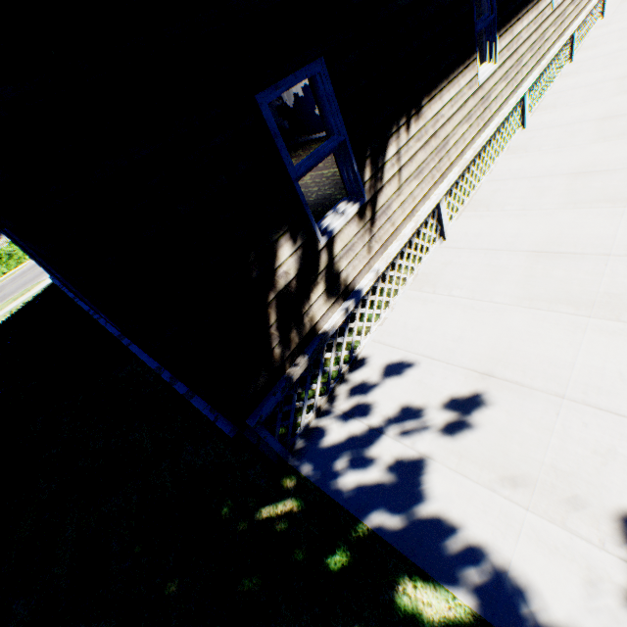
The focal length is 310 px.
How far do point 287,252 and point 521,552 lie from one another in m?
3.44

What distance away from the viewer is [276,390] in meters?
3.57

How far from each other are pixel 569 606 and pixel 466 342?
105 inches

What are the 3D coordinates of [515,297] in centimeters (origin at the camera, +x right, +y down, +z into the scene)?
(292, -23, 452)

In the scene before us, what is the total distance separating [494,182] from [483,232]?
196cm

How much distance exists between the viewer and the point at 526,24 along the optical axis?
6.95 m

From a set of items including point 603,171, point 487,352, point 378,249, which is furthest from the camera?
point 603,171

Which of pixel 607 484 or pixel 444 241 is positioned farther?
pixel 444 241

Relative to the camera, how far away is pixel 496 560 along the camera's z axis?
8.73ft

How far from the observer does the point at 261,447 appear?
380 centimetres

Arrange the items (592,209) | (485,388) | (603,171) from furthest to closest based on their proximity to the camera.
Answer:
(603,171)
(592,209)
(485,388)

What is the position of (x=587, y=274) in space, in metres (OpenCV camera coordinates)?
(3.77, -0.53, 4.32)

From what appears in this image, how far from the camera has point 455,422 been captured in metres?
3.61

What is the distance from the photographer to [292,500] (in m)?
3.71

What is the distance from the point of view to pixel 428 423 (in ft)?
12.2

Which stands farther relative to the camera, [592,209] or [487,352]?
[592,209]

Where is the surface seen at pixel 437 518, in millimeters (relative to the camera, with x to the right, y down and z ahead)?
(1198, 1983, 3029)

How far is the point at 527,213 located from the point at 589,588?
5.51 metres

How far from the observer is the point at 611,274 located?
417 centimetres

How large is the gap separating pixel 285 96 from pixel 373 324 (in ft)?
36.5

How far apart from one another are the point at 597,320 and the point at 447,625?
3.62 meters

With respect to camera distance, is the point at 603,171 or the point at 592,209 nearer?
the point at 592,209

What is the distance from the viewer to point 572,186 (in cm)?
579
